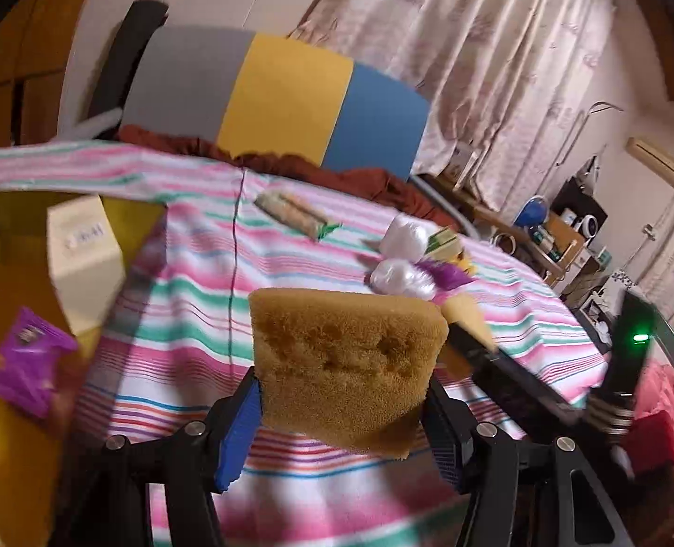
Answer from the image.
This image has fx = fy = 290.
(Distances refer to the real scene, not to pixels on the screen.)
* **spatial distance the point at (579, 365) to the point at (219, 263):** 64 cm
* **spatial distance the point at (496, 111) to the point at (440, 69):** 36 cm
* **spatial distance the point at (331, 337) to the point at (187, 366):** 11 cm
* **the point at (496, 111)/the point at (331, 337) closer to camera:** the point at (331, 337)
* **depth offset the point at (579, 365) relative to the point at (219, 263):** 17 cm
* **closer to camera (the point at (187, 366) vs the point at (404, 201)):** the point at (187, 366)
